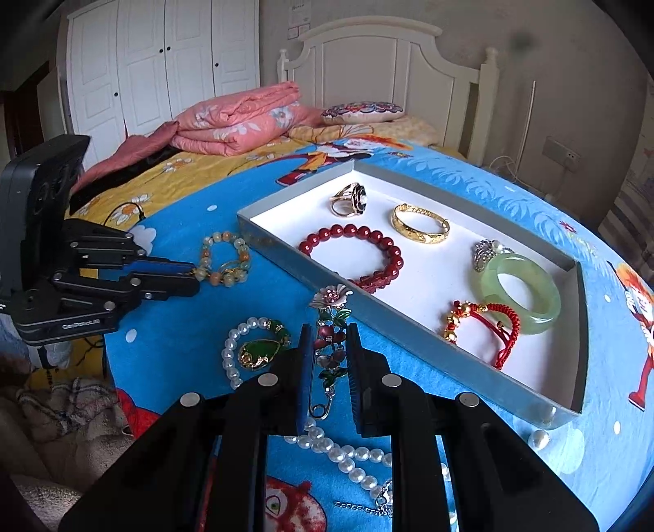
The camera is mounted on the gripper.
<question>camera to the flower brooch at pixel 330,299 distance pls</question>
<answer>Somewhere near 13.5 cm.</answer>
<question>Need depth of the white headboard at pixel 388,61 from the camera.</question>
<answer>The white headboard at pixel 388,61 sits about 92.8 cm away.</answer>
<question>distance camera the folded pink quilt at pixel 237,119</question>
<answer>Depth: 86.7 cm.</answer>
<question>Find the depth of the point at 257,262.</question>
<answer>Roughly 20.3 cm from the viewpoint.</answer>
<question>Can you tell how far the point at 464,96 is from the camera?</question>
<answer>Somewhere near 78.6 cm.</answer>
